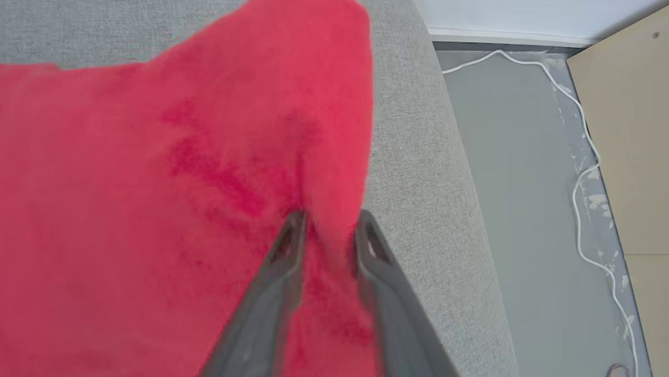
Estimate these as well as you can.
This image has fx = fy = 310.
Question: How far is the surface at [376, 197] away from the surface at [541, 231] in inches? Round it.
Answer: About 26 in.

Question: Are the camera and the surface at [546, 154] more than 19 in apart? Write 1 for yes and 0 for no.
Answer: 1

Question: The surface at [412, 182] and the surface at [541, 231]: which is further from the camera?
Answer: The surface at [541, 231].

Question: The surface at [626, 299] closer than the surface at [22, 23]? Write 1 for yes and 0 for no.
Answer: 0

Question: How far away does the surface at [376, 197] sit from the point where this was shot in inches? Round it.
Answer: About 9 in.

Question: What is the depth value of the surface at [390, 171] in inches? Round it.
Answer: About 9 in.

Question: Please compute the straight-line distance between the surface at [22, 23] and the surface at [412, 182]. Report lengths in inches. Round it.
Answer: About 11 in.

